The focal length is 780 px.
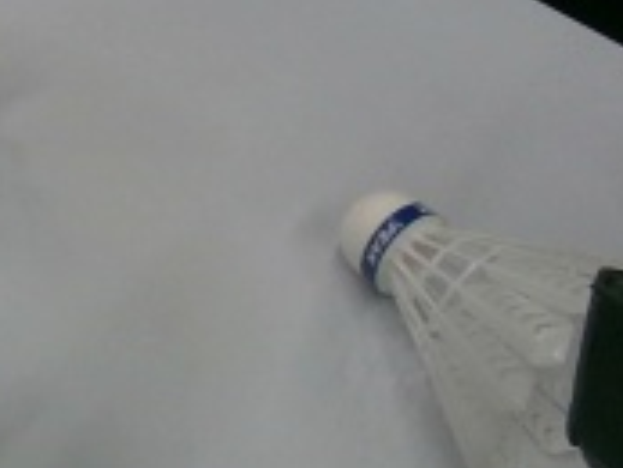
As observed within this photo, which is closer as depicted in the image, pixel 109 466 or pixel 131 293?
pixel 109 466

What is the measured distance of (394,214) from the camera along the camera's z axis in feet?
0.715

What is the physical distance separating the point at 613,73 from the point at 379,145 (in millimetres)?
149

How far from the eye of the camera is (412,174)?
10.87 inches

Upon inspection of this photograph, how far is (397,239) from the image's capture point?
21.4cm

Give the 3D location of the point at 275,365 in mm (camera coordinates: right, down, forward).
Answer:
(-10, 33, 200)

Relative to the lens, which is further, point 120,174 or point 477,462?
point 120,174

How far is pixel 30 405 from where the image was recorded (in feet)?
0.545

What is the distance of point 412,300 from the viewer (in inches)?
8.20

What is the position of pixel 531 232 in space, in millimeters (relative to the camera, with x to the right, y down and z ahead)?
(70, 0, 279)

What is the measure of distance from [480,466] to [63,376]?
10.2cm

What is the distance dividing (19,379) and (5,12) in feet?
0.471

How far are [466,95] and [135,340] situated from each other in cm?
18.5

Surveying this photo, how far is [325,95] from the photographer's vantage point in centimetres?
28.8

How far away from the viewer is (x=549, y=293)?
182 millimetres

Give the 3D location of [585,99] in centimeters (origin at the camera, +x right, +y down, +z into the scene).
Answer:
(10.8, -5.5, 35.1)

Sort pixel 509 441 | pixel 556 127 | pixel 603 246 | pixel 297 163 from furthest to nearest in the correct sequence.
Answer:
pixel 556 127 → pixel 603 246 → pixel 297 163 → pixel 509 441

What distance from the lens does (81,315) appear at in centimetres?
18.7

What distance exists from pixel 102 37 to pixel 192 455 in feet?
0.506

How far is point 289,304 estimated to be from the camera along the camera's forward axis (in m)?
0.216

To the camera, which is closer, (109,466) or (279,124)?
(109,466)

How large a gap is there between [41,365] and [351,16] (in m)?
0.213

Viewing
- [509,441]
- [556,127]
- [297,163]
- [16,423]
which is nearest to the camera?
[16,423]
